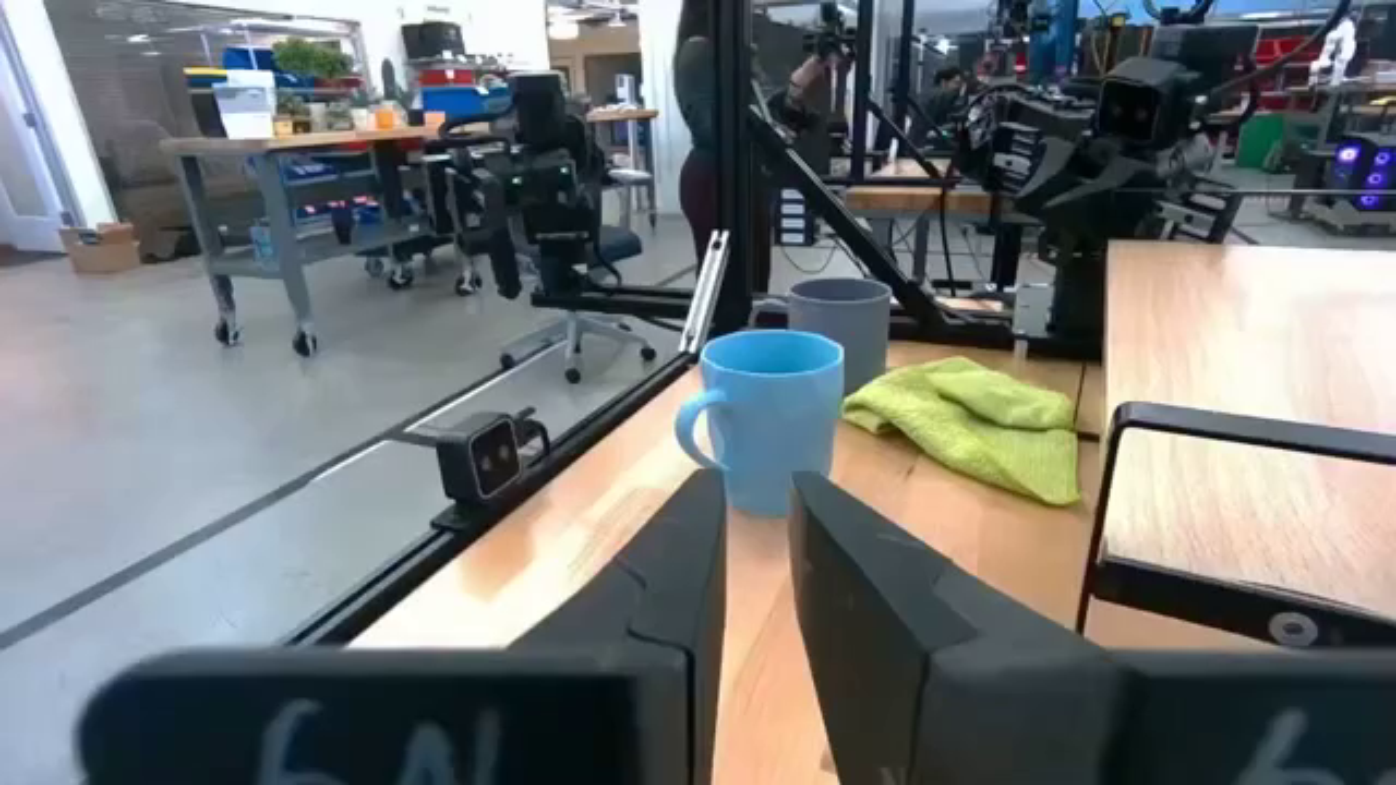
<question>Write the position of the bright light-blue mug relative to the camera as x, y, z, in millimetres, using the axes x right, y down, z forward.</question>
<answer>[40, 4, 406]</answer>
